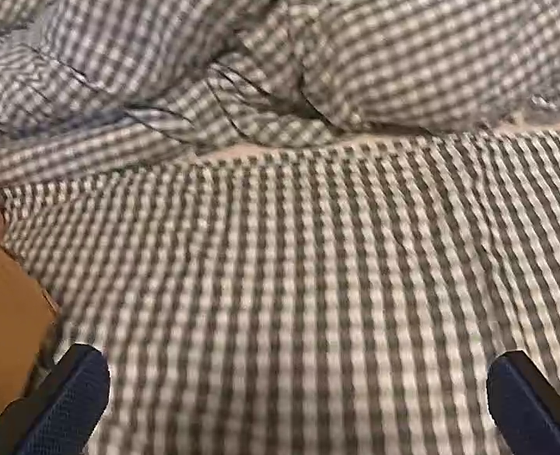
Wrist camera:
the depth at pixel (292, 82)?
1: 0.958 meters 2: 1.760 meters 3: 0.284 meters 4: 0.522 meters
4
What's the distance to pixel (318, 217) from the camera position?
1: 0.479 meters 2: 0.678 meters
1
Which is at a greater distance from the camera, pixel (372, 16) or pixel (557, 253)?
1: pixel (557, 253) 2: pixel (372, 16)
2
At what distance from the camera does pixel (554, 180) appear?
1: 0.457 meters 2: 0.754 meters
1
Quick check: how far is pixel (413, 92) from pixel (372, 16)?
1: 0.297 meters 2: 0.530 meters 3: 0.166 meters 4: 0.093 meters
4
